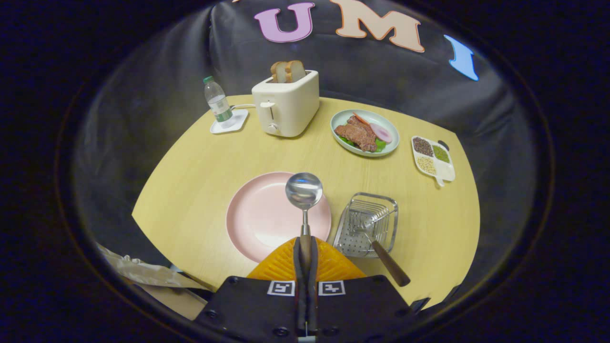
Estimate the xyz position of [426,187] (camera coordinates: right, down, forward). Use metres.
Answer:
(0.294, 0.028, 0.307)

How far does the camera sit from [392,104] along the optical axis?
0.530 m

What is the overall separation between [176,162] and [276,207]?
1.479 ft

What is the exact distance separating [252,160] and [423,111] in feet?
2.308

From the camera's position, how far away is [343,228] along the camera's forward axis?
265 mm

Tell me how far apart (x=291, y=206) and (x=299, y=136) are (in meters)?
0.232

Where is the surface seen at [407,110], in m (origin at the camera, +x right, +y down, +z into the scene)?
(0.429, -0.334, 0.518)

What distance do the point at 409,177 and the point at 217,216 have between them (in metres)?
0.473

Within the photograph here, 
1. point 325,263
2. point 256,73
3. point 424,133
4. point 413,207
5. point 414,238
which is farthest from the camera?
point 256,73

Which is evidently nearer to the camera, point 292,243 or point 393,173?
point 292,243

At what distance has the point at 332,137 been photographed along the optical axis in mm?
416

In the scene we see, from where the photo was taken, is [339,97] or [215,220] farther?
[339,97]

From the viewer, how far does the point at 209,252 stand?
0.260m

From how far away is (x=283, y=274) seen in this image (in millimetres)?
79

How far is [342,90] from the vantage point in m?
0.571

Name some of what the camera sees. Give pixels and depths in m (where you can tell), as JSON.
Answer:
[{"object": "white toaster", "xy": [286, 102], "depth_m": 0.309}, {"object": "round yellow table", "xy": [200, 157], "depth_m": 0.414}, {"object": "water bottle", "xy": [218, 101]}, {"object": "fork", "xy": [381, 252]}, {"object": "spoon", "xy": [304, 190], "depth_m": 0.159}, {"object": "wire cutlery holder", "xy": [367, 224]}]

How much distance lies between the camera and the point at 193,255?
0.252 m

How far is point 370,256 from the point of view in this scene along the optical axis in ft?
0.760
